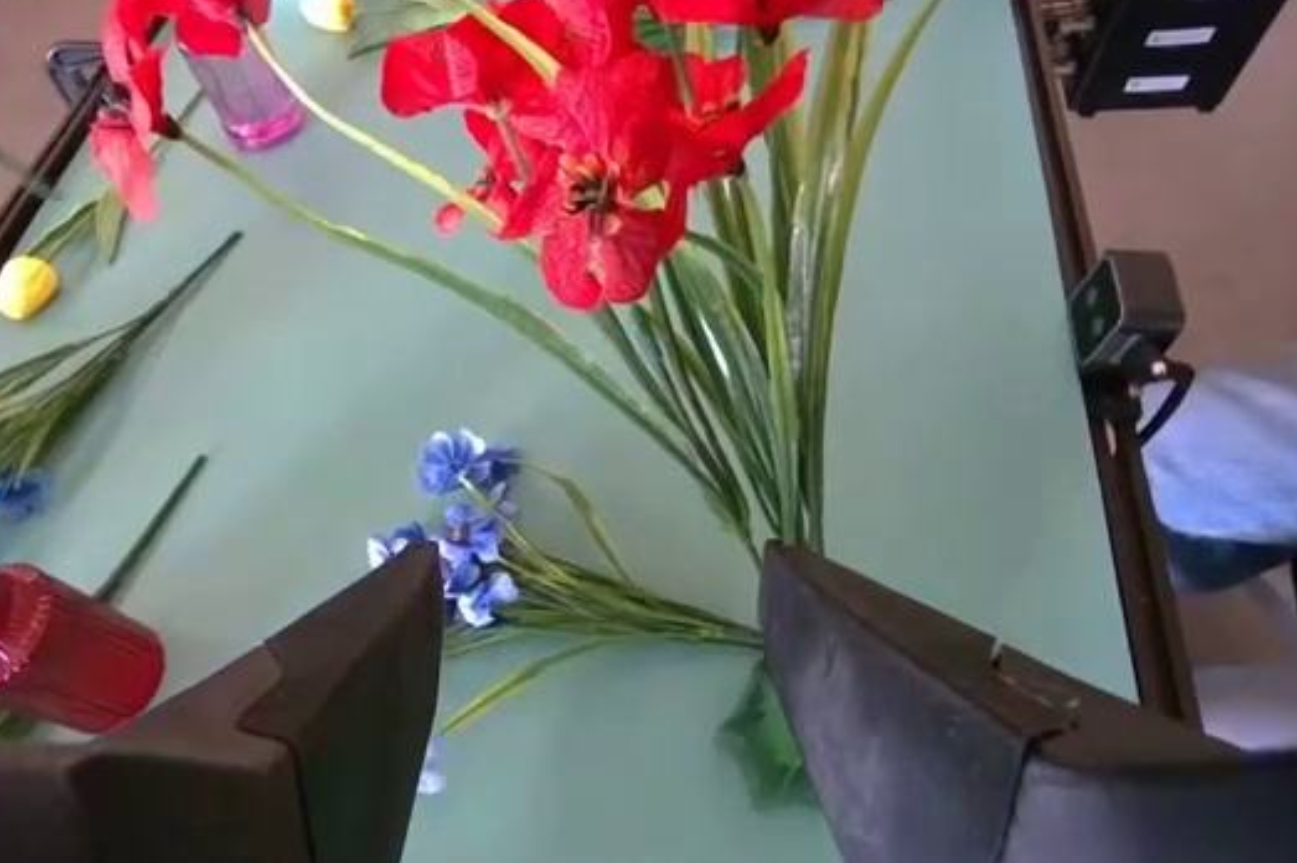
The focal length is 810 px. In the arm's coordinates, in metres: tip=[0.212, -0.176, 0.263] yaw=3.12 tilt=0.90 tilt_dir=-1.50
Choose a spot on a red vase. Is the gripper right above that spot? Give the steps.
Red vase: at (38, 650)
Going straight down, the gripper lands at: (638, 815)
Offset right in the image ≈ -0.250 m
Offset up in the image ≈ 0.059 m
Image right, in the arm's axes = (cos(yaw), sin(yaw)) = (cos(3.12), sin(3.12)) = (-1.000, 0.022)
Image up, in the arm's axes = (-sin(yaw), cos(yaw)) = (-0.022, -1.000)
Move = offset right × image right + offset up × image up = -0.250 × (-1.000, 0.022) + 0.059 × (-0.022, -1.000) = (0.249, -0.065) m
Target = tip + move = (0.212, -0.176) + (0.249, -0.065) = (0.461, -0.241) m
Distance to move = √(0.249² + (-0.065)²) = 0.257 m
Lined up (within 0.02 m)? 0.257 ≥ 0.02, so no
